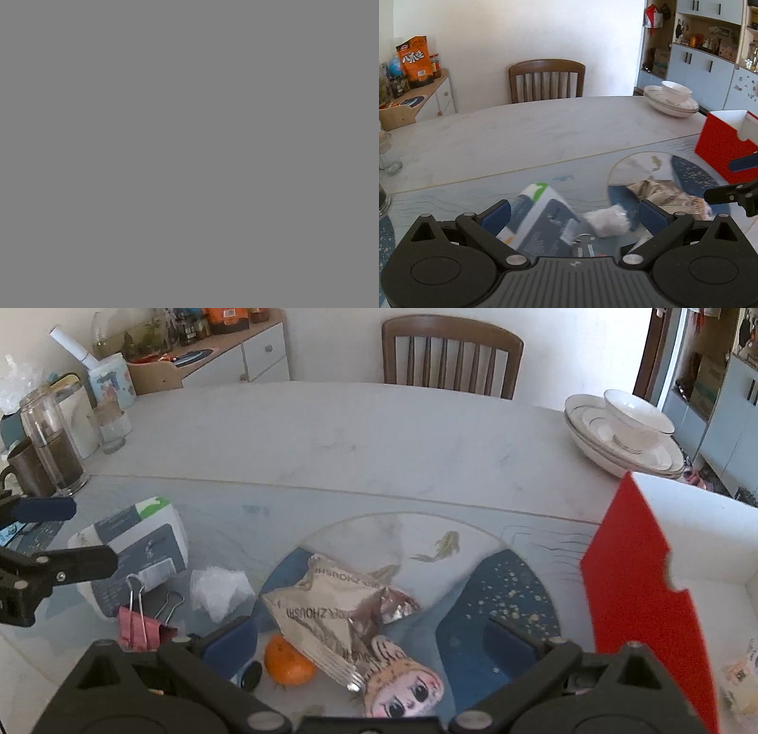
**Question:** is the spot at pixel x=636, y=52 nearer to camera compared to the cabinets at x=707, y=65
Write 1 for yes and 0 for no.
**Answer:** 1

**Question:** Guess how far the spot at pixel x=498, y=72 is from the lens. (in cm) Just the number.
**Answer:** 106.3

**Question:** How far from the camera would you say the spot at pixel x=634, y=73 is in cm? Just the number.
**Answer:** 136.6

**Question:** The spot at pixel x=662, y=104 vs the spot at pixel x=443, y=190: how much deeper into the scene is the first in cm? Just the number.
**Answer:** 24.7

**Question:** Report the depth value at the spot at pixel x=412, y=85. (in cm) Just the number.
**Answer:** 72.1

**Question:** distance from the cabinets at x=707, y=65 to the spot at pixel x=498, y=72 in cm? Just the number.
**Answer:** 218.7

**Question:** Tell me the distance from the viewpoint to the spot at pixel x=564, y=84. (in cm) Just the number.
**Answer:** 117.8

